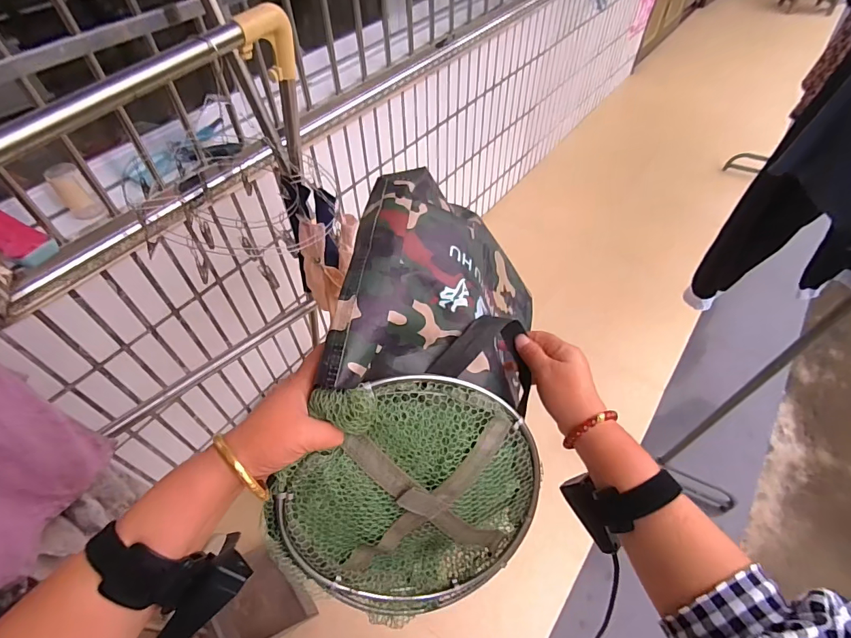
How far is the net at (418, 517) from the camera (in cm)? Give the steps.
Edge pixels: (265, 503), (537, 503)
Real size ≈ 24.8 cm
Size in pixels = 537 - 265 = 272 px
Focal length ≈ 420 px
Distance = focal length · real size / size in pixels = 420 · 24.8 / 272 = 38.3 cm
